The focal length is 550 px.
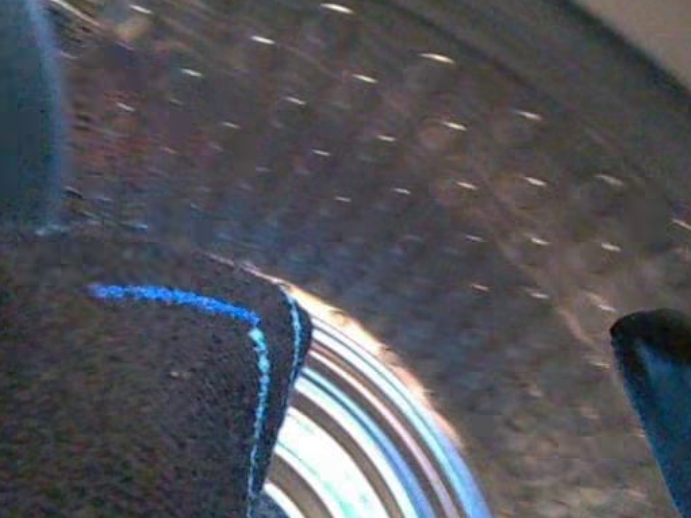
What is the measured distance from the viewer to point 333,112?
29.3cm

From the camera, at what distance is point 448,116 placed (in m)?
0.276

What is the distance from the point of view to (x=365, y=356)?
0.441 metres

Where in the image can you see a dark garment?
(108, 441)

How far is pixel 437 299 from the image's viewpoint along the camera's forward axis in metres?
0.382

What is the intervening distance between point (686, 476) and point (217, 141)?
28.7 centimetres

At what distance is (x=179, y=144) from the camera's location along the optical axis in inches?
12.51

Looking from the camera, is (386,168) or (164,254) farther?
(386,168)

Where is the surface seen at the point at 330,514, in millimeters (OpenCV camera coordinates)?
(-12, 220, 474)

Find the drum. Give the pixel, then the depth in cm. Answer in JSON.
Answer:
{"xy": [472, 210], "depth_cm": 31.0}

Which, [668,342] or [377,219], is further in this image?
[377,219]

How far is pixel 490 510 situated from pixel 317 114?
34.4 cm

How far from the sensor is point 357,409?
0.456 metres

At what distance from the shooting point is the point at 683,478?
7.7cm

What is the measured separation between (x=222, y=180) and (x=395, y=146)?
0.111m

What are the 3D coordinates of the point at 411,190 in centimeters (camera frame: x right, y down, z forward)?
(3.8, -4.0, 31.3)

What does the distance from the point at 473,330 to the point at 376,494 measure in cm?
17.9

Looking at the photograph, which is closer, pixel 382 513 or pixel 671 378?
pixel 671 378

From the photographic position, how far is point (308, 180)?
32.7 cm
